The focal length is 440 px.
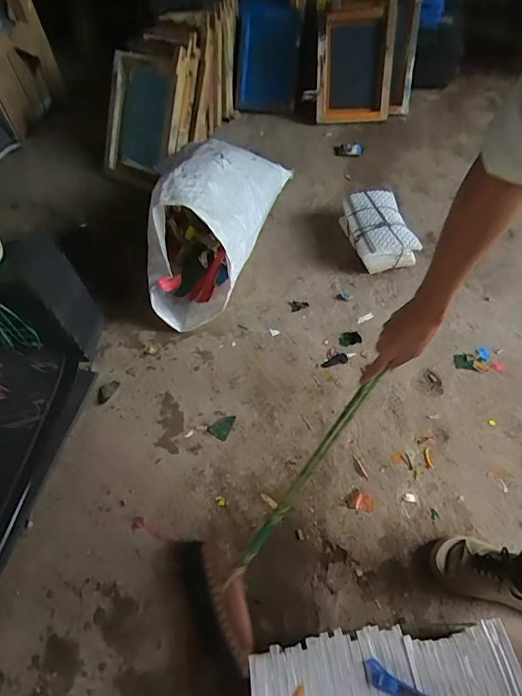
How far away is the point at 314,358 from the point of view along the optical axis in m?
1.23

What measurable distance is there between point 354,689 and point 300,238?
1.53 meters

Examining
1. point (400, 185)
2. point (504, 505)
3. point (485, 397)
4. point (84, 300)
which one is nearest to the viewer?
point (504, 505)

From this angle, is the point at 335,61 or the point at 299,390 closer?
the point at 299,390

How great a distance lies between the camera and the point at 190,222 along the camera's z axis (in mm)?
1390

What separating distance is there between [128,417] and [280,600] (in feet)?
1.86

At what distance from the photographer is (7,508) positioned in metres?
1.03

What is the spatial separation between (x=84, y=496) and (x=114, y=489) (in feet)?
0.22

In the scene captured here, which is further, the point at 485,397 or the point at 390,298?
the point at 390,298

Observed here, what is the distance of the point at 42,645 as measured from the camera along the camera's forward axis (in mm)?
847

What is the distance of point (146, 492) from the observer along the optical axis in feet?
3.35

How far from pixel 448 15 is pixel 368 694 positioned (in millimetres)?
2790

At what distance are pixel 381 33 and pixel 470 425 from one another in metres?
1.95

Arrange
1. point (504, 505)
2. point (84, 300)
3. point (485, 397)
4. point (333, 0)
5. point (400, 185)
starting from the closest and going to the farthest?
point (504, 505), point (485, 397), point (84, 300), point (400, 185), point (333, 0)

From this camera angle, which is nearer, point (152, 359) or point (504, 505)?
point (504, 505)

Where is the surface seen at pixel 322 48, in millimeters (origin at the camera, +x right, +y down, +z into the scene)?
(291, -1425, 2096)

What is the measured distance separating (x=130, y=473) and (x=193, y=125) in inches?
65.85

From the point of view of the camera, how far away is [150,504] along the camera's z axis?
39.52 inches

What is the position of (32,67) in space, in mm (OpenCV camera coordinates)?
(-1132, -1391, 2182)

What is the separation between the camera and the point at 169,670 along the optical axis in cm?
82.3

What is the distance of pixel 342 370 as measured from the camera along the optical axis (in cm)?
118.7

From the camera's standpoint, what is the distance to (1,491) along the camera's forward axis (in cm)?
106.0

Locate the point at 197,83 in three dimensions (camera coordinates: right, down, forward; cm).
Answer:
(-28.9, -120.1, 200.2)
